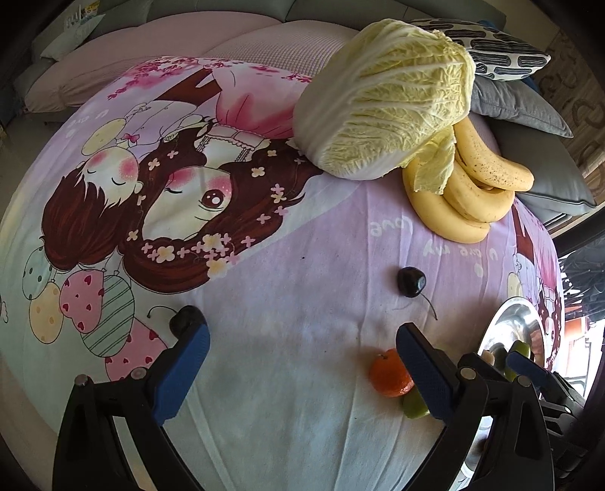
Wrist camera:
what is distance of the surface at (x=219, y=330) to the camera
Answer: 15.9 centimeters.
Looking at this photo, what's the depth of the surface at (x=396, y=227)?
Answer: 21.2 centimeters.
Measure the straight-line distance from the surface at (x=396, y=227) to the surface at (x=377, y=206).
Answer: 2.8 centimeters.
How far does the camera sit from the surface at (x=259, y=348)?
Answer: 16.0 centimeters.
